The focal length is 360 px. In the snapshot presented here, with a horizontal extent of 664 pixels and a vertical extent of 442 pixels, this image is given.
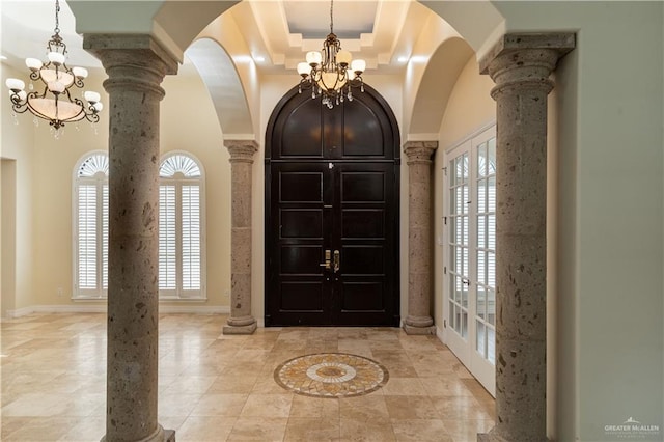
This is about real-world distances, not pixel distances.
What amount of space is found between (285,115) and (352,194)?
65.4 inches

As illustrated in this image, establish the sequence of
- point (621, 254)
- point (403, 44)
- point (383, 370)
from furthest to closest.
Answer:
1. point (403, 44)
2. point (383, 370)
3. point (621, 254)

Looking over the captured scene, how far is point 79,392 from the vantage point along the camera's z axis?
352 centimetres

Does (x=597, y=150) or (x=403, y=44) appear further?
(x=403, y=44)

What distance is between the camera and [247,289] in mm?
5496

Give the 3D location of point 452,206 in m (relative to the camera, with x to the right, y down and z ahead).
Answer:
(1.59, -0.18, 4.76)

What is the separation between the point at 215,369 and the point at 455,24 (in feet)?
13.3

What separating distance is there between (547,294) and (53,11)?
6093 millimetres

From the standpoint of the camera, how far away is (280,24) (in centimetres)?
456

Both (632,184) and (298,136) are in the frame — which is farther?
(298,136)

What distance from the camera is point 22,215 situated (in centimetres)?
646

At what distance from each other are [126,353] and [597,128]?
305 centimetres

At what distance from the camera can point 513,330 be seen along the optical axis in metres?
2.19

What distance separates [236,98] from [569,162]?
13.2 ft

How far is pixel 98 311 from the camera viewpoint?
6758 millimetres

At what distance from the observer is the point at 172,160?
6707 millimetres

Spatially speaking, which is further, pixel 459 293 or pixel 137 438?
pixel 459 293

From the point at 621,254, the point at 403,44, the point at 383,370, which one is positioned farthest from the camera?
the point at 403,44

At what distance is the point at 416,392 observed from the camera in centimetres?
350

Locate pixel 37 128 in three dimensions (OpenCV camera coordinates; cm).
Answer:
(-541, -171, 667)

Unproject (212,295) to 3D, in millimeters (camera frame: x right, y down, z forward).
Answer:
(-2220, 1374, 6723)

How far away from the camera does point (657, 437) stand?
2.05 meters

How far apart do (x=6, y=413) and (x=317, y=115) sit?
5022 millimetres
